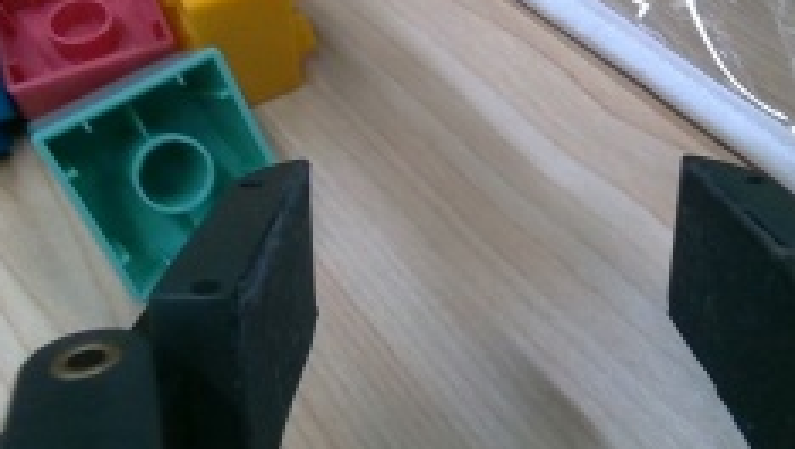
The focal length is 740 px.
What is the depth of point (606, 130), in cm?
15.8
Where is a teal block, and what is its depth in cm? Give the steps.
Position in the image: (151, 144)
Endpoints: (82, 214), (246, 105)
Size in pixels = √((246 - 82)² + (214 - 105)²) = 197 px
Actual size ≈ 3.2 cm
Distance = focal length · actual size / size in pixels = 740 · 3.2 / 197 = 12.0 cm
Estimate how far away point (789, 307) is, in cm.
7.1
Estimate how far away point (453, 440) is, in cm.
12.0
